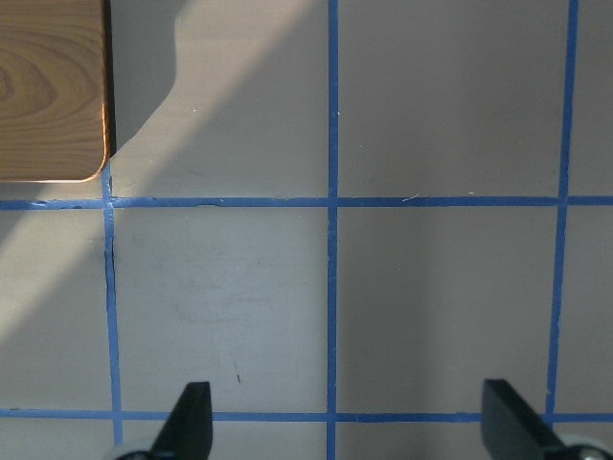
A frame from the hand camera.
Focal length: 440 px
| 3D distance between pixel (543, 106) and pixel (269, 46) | 11.4 in |
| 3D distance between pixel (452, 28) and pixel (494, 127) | 4.3 in |
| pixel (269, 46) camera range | 17.9 in |
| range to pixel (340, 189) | 18.4 in |
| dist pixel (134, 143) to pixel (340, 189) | 8.7 in |
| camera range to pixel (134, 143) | 18.4 in |
